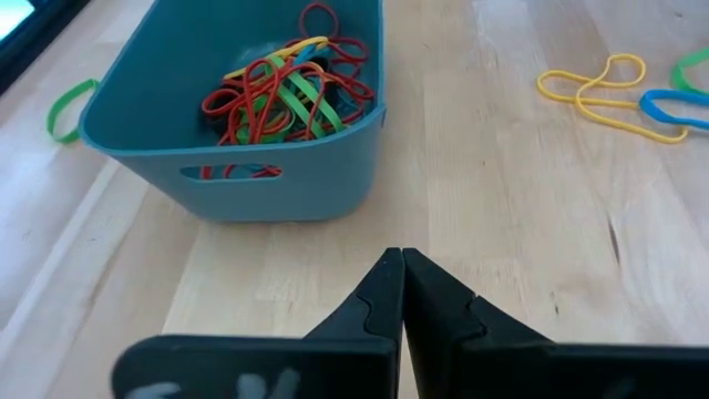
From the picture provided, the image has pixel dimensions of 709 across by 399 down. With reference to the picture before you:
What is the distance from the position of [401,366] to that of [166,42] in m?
0.236

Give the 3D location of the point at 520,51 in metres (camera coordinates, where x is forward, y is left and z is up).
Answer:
(0.287, -0.131, 0.123)

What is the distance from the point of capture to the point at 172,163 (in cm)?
15.7

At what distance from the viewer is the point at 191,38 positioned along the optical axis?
251mm

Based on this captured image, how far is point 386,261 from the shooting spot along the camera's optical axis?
0.314ft

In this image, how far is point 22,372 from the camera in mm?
184

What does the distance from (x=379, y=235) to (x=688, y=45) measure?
0.283 metres

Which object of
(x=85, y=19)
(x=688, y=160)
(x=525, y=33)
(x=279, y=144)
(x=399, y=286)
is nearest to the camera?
(x=399, y=286)

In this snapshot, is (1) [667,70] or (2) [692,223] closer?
(2) [692,223]

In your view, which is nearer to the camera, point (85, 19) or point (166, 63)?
point (166, 63)

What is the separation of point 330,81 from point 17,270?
0.753 ft

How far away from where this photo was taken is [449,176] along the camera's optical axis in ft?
0.741

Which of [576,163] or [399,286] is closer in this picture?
[399,286]

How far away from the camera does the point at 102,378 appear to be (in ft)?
0.585

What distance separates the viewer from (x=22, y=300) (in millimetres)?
207

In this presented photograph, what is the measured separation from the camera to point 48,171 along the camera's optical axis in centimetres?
26.6

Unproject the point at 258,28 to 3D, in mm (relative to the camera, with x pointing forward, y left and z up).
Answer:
(301, 84, 148)

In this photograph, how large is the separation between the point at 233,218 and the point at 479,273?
140 millimetres

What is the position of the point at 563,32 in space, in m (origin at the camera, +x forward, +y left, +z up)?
(0.296, -0.171, 0.142)

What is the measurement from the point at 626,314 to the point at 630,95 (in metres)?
0.162

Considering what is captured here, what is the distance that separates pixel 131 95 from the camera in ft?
0.640

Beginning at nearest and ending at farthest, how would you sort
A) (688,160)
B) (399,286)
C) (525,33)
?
(399,286) < (688,160) < (525,33)

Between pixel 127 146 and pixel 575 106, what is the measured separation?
282 mm
